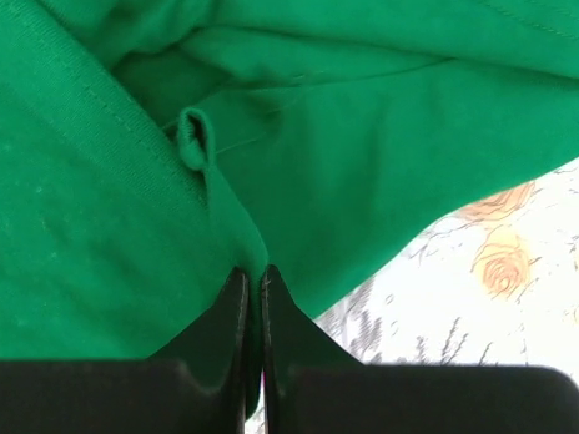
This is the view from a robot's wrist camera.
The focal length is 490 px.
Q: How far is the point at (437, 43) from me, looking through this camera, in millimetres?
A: 172 mm, roughly.
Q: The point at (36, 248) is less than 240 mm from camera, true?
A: yes
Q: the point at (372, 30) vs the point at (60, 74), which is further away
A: Farther: the point at (372, 30)
